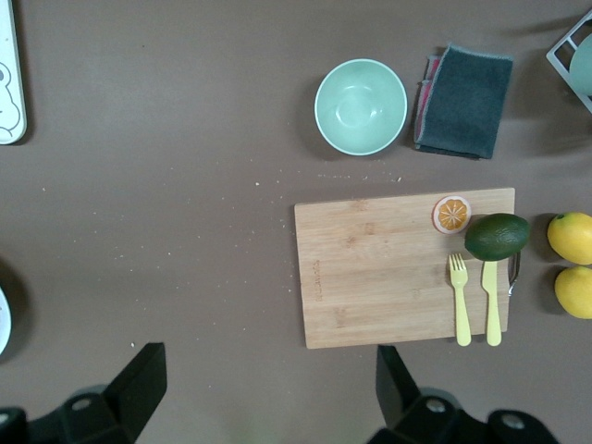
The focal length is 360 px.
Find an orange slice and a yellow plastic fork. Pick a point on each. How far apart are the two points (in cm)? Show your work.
Orange slice: pixel (450, 215), depth ≈ 53.2 cm
Yellow plastic fork: pixel (459, 277), depth ≈ 54.5 cm
Offset across the image ≈ 9.6 cm
Depth offset = 54.5 − 53.2 = 1.3 cm
Straight-line distance = √(offset across the image² + depth offset²) = √(9.6² + 1.3²) = 9.7 cm
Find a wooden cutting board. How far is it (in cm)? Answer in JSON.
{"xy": [373, 254], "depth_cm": 54.8}
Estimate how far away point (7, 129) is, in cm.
51.0
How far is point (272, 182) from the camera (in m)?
0.537
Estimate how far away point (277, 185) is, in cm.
53.8
